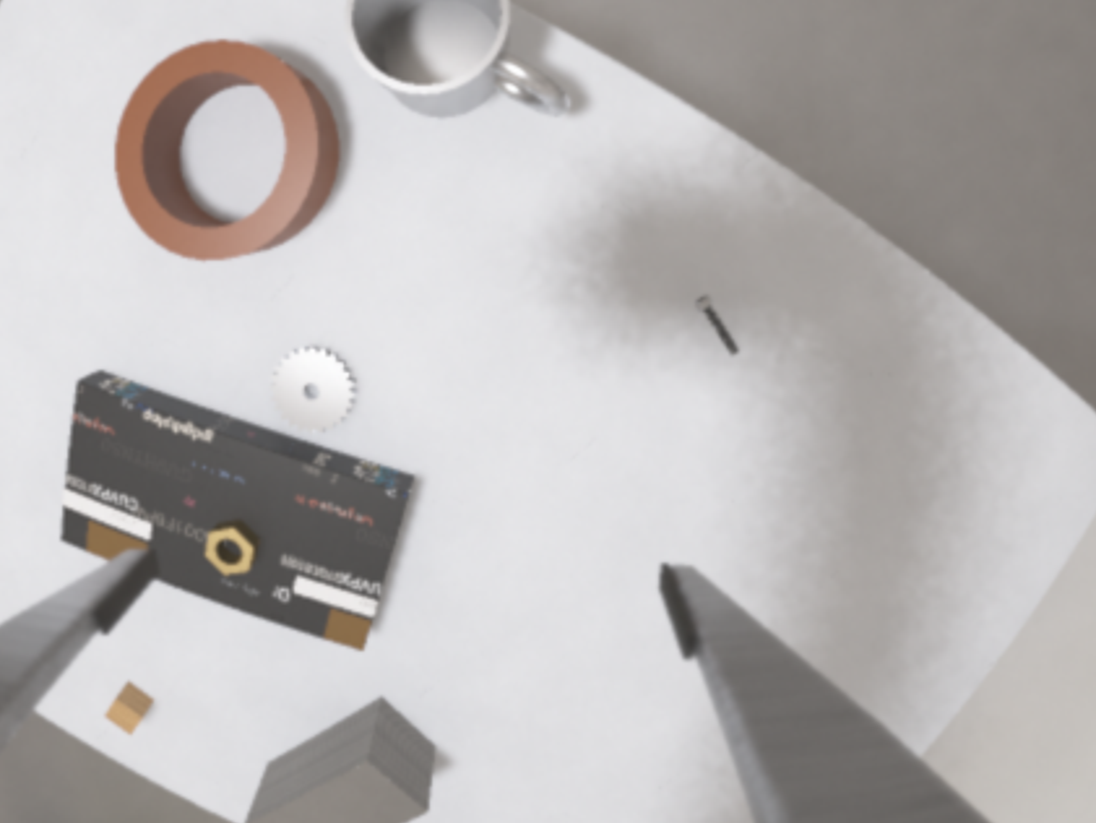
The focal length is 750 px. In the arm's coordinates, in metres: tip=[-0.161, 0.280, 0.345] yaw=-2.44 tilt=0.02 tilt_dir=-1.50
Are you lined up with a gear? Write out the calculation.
Gear: at (318, 373)
Spot straight below the gripper: (474, 299)
Gap right in the image ≈ -0.083 m
Gap up in the image ≈ -0.038 m
Image right, in the arm's axes = (cos(yaw), sin(yaw)) = (cos(-2.44), sin(-2.44)) = (-0.764, -0.645)
Image up, in the arm's axes = (-sin(yaw), cos(yaw)) = (0.645, -0.764)
Move = gap right × image right + gap up × image up = -0.083 × (-0.764, -0.645) + (-0.038) × (0.645, -0.764) = (0.039, 0.083) m
Goal = tip + move = (-0.161, 0.280) + (0.039, 0.083) = (-0.122, 0.363) m
Length of the move = √(0.039² + 0.083²) = 0.092 m
Lined up (within 0.02 m)? 0.092 ≥ 0.02, so no
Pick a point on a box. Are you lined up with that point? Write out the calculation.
Box: at (232, 472)
Spot straight below the gripper: (474, 299)
Gap right in the image ≈ -0.130 m
Gap up in the image ≈ -0.089 m
Image right, in the arm's axes = (cos(yaw), sin(yaw)) = (cos(-2.44), sin(-2.44)) = (-0.764, -0.645)
Image up, in the arm's axes = (-sin(yaw), cos(yaw)) = (0.645, -0.764)
Move = gap right × image right + gap up × image up = -0.130 × (-0.764, -0.645) + (-0.089) × (0.645, -0.764) = (0.042, 0.152) m
Goal = tip + move = (-0.161, 0.280) + (0.042, 0.152) = (-0.119, 0.432) m
Length of the move = √(0.042² + 0.152²) = 0.158 m
Lined up (within 0.02 m)? 0.158 ≥ 0.02, so no
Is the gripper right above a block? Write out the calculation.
Block: at (344, 785)
Spot straight below the gripper: (474, 299)
Gap right in the image ≈ -0.078 m
Gap up in the image ≈ -0.276 m
Image right, in the arm's axes = (cos(yaw), sin(yaw)) = (cos(-2.44), sin(-2.44)) = (-0.764, -0.645)
Image up, in the arm's axes = (-sin(yaw), cos(yaw)) = (0.645, -0.764)
Move = gap right × image right + gap up × image up = -0.078 × (-0.764, -0.645) + (-0.276) × (0.645, -0.764) = (-0.118, 0.261) m
Goal = tip + move = (-0.161, 0.280) + (-0.118, 0.261) = (-0.279, 0.541) m
Length of the move = √((-0.118)² + 0.261²) = 0.286 m
Lined up (within 0.02 m)? 0.286 ≥ 0.02, so no
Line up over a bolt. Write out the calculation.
Bolt: at (717, 324)
Spot straight below the gripper: (474, 299)
Gap right in the image ≈ 0.129 m
Gap up in the image ≈ -0.011 m
Image right, in the arm's axes = (cos(yaw), sin(yaw)) = (cos(-2.44), sin(-2.44)) = (-0.764, -0.645)
Image up, in the arm's axes = (-sin(yaw), cos(yaw)) = (0.645, -0.764)
Move = gap right × image right + gap up × image up = 0.129 × (-0.764, -0.645) + (-0.011) × (0.645, -0.764) = (-0.106, -0.075) m
Goal = tip + move = (-0.161, 0.280) + (-0.106, -0.075) = (-0.267, 0.205) m
Length of the move = √((-0.106)² + (-0.075)²) = 0.130 m
Lined up already (within 0.02 m)? 0.130 ≥ 0.02, so no
